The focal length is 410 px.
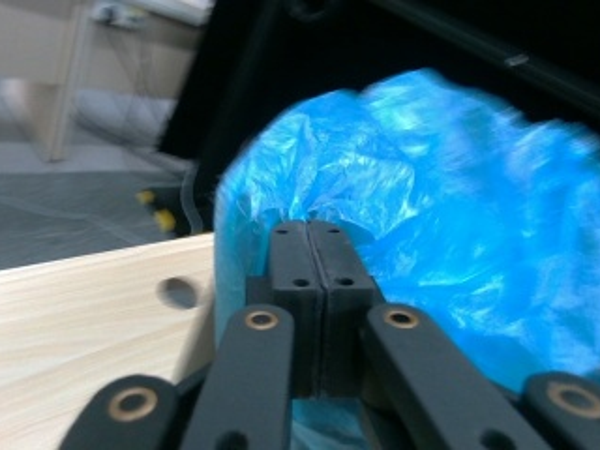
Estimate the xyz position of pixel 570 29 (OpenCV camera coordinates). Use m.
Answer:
(0.713, -0.518, 1.119)

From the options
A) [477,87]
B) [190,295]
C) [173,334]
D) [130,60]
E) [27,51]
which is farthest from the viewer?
[130,60]

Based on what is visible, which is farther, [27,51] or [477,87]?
[27,51]

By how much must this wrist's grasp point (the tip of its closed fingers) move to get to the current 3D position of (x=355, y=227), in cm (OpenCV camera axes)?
(1.9, -0.6, 3.9)

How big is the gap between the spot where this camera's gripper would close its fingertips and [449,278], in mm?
63

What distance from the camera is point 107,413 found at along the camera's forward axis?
51mm

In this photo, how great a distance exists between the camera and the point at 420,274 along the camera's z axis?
0.147m

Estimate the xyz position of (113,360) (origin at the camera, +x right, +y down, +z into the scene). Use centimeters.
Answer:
(-17.0, 12.4, 35.8)

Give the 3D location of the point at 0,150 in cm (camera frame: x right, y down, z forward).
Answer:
(-113.2, -28.1, 145.5)

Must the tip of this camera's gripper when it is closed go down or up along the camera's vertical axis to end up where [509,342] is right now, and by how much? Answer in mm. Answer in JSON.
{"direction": "down", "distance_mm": 29}

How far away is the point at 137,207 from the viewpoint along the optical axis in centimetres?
159.4

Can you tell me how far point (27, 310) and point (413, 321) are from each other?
39.4 centimetres

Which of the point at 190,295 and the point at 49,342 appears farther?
the point at 190,295

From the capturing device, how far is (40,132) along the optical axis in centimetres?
155.5

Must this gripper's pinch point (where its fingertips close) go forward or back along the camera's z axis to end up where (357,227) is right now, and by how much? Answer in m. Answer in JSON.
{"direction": "forward", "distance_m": 0.039}

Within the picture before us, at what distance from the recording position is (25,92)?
159.7 cm

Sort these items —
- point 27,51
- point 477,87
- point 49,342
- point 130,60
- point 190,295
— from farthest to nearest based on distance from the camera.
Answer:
point 130,60 > point 27,51 > point 477,87 > point 190,295 > point 49,342

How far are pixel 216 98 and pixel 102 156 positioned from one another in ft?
2.092

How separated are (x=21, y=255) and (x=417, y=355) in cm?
136.8

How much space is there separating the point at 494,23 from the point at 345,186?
123.3 centimetres

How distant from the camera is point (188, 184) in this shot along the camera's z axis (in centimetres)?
166.9

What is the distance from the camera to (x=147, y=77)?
1.596 m

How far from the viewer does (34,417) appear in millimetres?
292

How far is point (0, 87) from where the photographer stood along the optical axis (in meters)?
1.748

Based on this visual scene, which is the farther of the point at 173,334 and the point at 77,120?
the point at 77,120

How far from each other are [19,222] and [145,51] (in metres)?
0.775

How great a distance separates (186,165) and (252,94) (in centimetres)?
65.4
